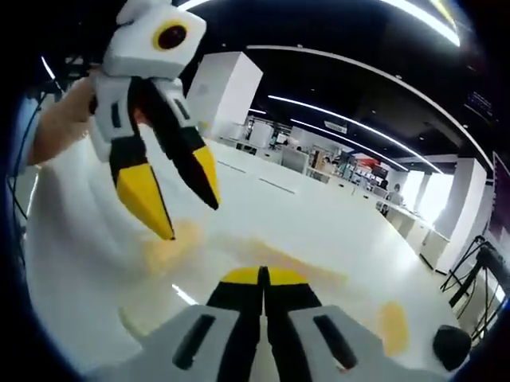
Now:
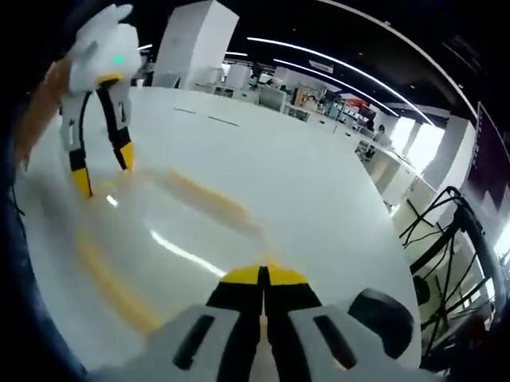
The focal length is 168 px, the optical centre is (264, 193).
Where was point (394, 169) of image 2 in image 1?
[409, 226]
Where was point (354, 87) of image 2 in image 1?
[365, 147]
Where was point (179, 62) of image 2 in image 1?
[205, 111]
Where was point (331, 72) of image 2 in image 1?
[344, 132]
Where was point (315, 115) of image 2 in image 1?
[334, 179]
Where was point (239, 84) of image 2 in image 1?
[262, 143]
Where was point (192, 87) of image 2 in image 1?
[217, 140]
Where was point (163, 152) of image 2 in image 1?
[245, 219]
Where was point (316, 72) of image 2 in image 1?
[330, 133]
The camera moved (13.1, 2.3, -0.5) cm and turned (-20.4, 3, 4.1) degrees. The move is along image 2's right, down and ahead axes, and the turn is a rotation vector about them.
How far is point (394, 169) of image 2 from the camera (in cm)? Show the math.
Same point in image 1: (409, 226)
Lens distortion: too large to triangulate
Depth: about 207.3 cm
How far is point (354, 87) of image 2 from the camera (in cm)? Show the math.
Same point in image 1: (365, 147)
Lens distortion: too large to triangulate
Depth: about 422.5 cm
